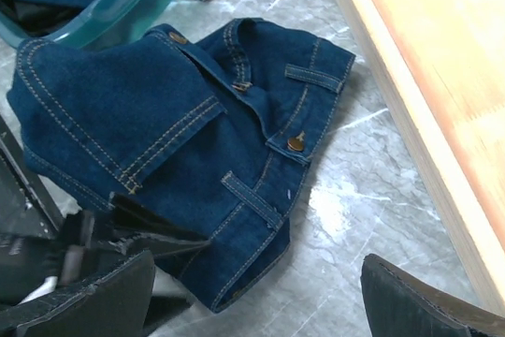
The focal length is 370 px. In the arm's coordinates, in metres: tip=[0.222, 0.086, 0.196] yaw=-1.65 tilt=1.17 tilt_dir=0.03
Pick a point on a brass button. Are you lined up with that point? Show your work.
Brass button: pixel (174, 36)
Where the gripper would land if lowered vertically: (317, 295)
Offset right in the image ≈ -0.103 m
Offset up in the image ≈ 0.214 m
Image right, in the arm's axes = (cos(yaw), sin(yaw)) = (cos(-1.65), sin(-1.65)) = (-0.079, -0.997)
Image up, in the arm's axes = (-sin(yaw), cos(yaw)) = (0.997, -0.079)
Move = offset right · image right + offset up · image up = -0.103 · (-0.079, -0.997) + 0.214 · (0.997, -0.079) = (0.221, 0.086) m
New position = tip + move = (0.222, 0.086) + (0.221, 0.086) = (0.443, 0.172) m
Distance to move = √(0.221² + 0.086²) = 0.237 m
Lined up (within 0.02 m)? 0.237 ≥ 0.02, so no
